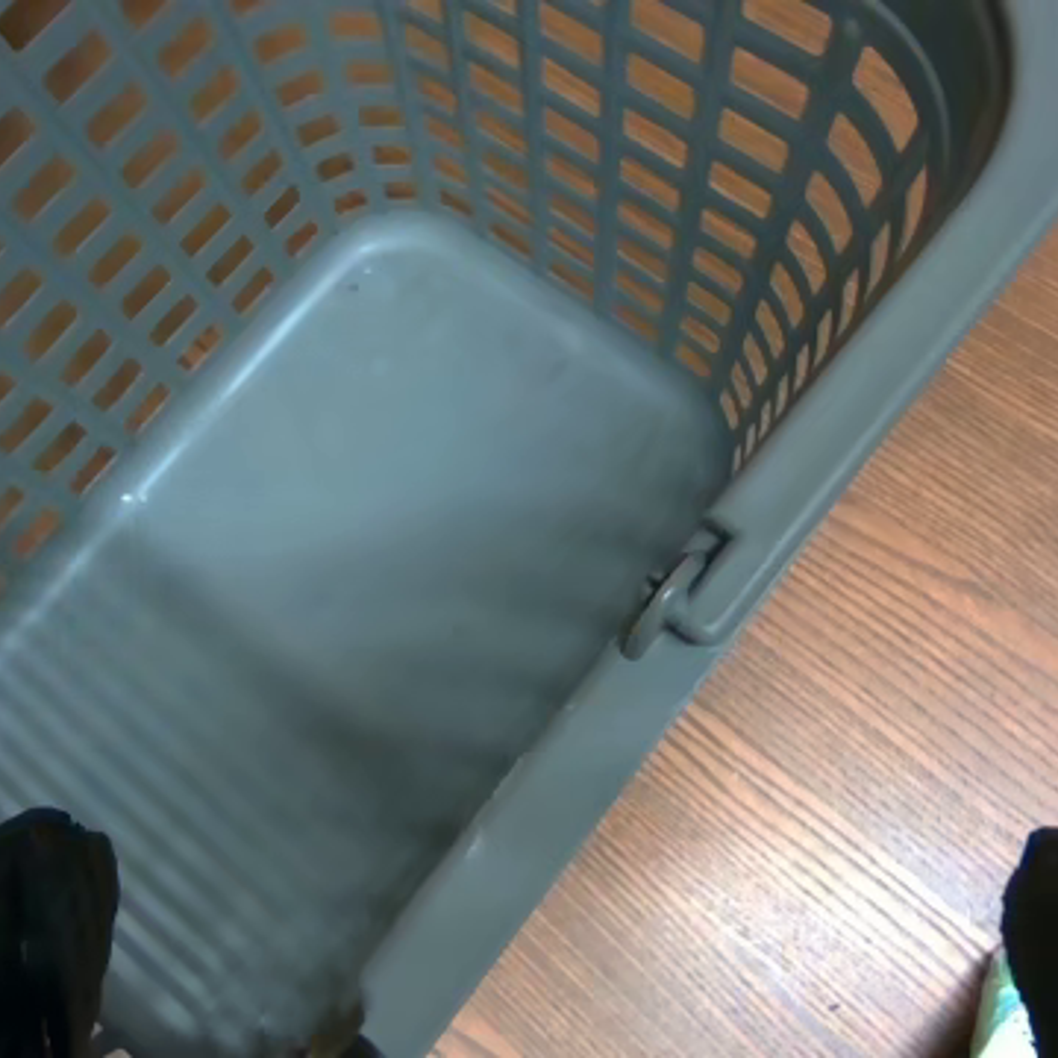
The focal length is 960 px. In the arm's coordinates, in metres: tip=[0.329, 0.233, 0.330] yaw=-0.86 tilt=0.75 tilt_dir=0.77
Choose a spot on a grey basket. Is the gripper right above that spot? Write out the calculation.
Grey basket: at (268, 368)
Spot straight below the gripper: (566, 848)
Error right in the picture ≈ -0.152 m
Error up in the picture ≈ 0.209 m
Picture right, in the arm's axes = (cos(yaw), sin(yaw)) = (cos(-0.86), sin(-0.86)) = (0.652, -0.758)
Picture up, in the arm's axes = (-sin(yaw), cos(yaw)) = (0.758, 0.652)
Move = error right × picture right + error up × picture up = -0.152 × (0.652, -0.758) + 0.209 × (0.758, 0.652) = (0.059, 0.251) m
New position = tip + move = (0.329, 0.233) + (0.059, 0.251) = (0.388, 0.484) m
Length of the move = √(0.059² + 0.251²) = 0.258 m
Lined up (within 0.02 m)? 0.258 ≥ 0.02, so no
